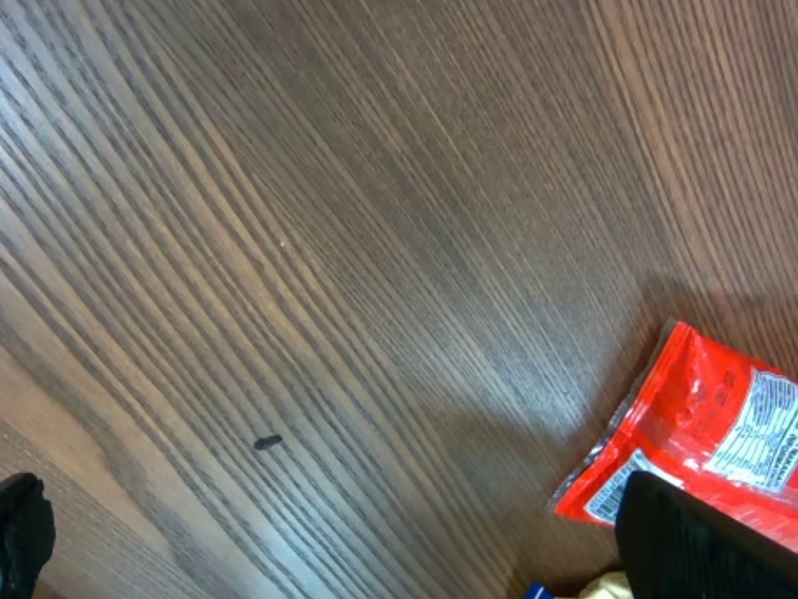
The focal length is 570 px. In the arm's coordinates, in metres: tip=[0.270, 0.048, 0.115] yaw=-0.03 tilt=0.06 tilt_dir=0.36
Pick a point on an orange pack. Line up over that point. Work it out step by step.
Orange pack: pixel (721, 424)
Spot straight below the gripper: (315, 248)
Offset right in the image ≈ 0.170 m
Offset up in the image ≈ -0.076 m
Image right, in the arm's axes = (cos(yaw), sin(yaw)) = (cos(-0.03), sin(-0.03)) = (1.000, -0.030)
Image up, in the arm's axes = (-sin(yaw), cos(yaw)) = (0.030, 1.000)
Move = offset right × image right + offset up × image up = 0.170 × (1.000, -0.030) + (-0.076) × (0.030, 1.000) = (0.168, -0.081) m
Target = tip + move = (0.270, 0.048) + (0.168, -0.081) = (0.438, -0.033) m
Length of the move = √(0.168² + (-0.081)²) = 0.187 m
Already lined up (within 0.02 m)? 0.187 ≥ 0.02, so no
